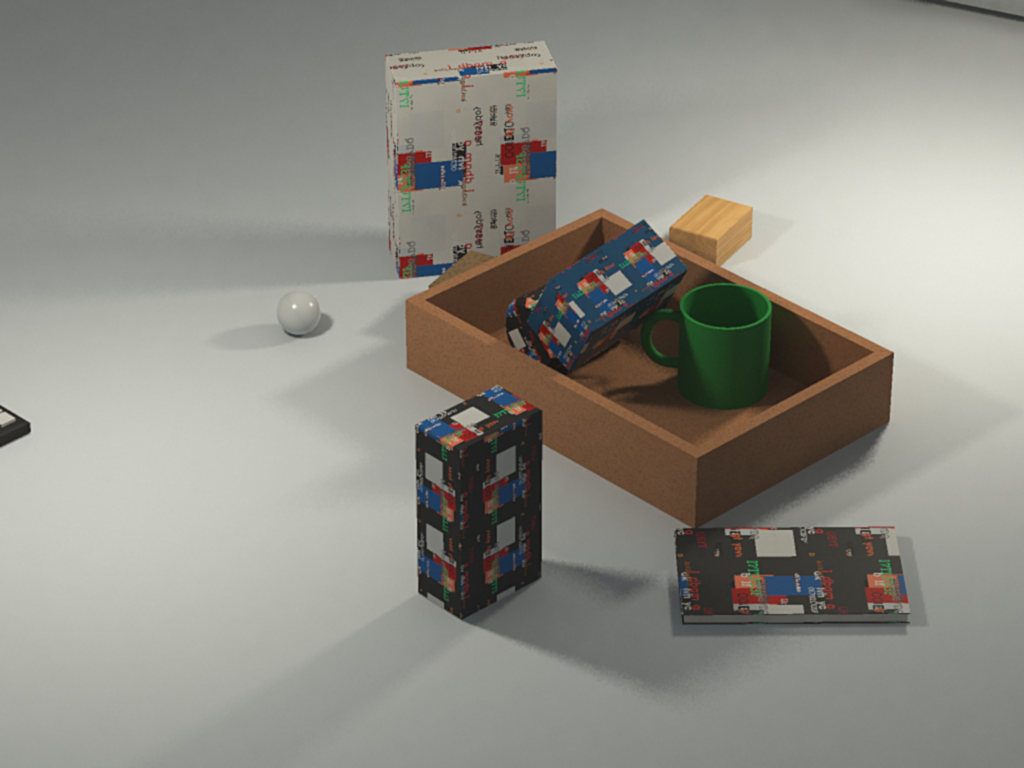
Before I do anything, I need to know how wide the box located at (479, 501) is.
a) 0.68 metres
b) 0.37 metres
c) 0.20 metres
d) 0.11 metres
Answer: d
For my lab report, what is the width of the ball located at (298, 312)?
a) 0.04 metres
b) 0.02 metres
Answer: a
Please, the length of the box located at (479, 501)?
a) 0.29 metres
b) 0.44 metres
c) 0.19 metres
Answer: c
